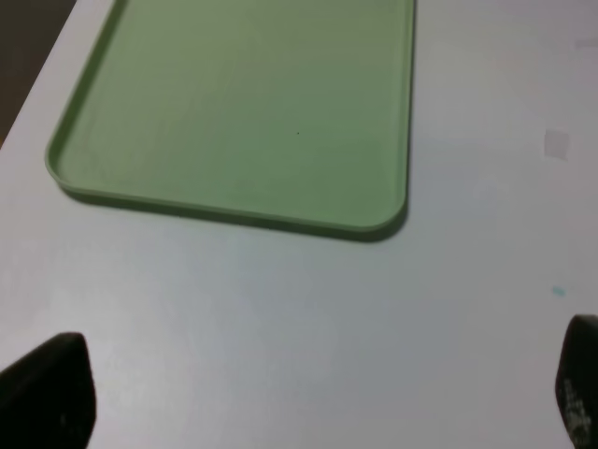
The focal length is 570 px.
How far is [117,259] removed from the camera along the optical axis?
0.385m

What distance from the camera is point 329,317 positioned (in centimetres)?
37.2

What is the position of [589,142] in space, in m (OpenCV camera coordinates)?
(0.236, -0.065, 0.466)

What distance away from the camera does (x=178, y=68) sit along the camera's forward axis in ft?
1.577

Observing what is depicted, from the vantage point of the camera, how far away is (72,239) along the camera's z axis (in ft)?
1.281

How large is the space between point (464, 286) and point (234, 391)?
0.169 meters

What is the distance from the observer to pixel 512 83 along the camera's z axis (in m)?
0.497

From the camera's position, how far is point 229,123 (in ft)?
1.483

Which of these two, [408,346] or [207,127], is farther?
[207,127]

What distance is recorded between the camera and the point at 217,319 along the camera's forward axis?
14.41 inches

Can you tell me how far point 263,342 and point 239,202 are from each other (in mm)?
107

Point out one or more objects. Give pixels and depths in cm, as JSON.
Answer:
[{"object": "tray", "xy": [243, 104], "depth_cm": 46.4}]

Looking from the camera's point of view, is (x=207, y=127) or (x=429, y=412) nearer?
(x=429, y=412)

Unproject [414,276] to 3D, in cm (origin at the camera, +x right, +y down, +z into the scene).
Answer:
(8.0, 3.7, 39.2)

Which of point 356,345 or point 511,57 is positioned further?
point 511,57

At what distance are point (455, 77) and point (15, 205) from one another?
36.7cm

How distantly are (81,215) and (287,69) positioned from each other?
0.209 meters

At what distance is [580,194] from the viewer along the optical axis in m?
0.438
